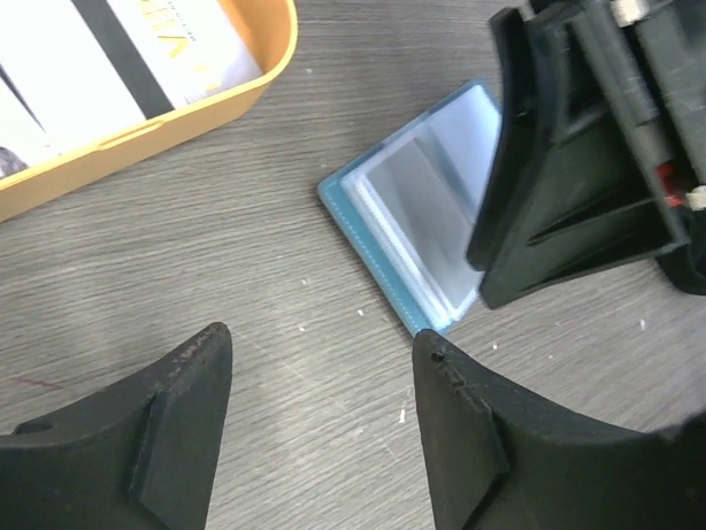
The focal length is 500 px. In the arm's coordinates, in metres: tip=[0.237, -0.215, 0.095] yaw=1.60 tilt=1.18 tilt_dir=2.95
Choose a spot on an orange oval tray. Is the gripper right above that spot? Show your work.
Orange oval tray: pixel (129, 132)
Spot straight below the gripper: (235, 360)
Error right in the image: about -0.057 m
Error up in the image: about 0.072 m
Image right, in the arm's axes = (cos(yaw), sin(yaw)) = (cos(1.60), sin(1.60)) = (-0.029, 1.000)
Image up, in the arm's axes = (-sin(yaw), cos(yaw)) = (-1.000, -0.029)
Move = error right * image right + error up * image up = -0.057 * (-0.029, 1.000) + 0.072 * (-1.000, -0.029) = (-0.070, -0.059) m
Target = tip + move = (0.237, -0.215) + (-0.070, -0.059) = (0.167, -0.274) m
Distance to move = sqrt((-0.070)^2 + (-0.059)^2) = 0.092 m
Lined up (within 0.02 m)? 0.092 >= 0.02, so no
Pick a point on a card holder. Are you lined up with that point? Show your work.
Card holder: pixel (416, 217)
Spot straight below the gripper: (235, 360)
Error right in the image: about 0.090 m
Error up in the image: about 0.078 m
Image right, in the arm's axes = (cos(yaw), sin(yaw)) = (cos(1.60), sin(1.60)) = (-0.029, 1.000)
Image up, in the arm's axes = (-sin(yaw), cos(yaw)) = (-1.000, -0.029)
Move = error right * image right + error up * image up = 0.090 * (-0.029, 1.000) + 0.078 * (-1.000, -0.029) = (-0.081, 0.088) m
Target = tip + move = (0.237, -0.215) + (-0.081, 0.088) = (0.156, -0.127) m
Distance to move = sqrt((-0.081)^2 + 0.088^2) = 0.120 m
Lined up (within 0.02 m)? 0.120 >= 0.02, so no
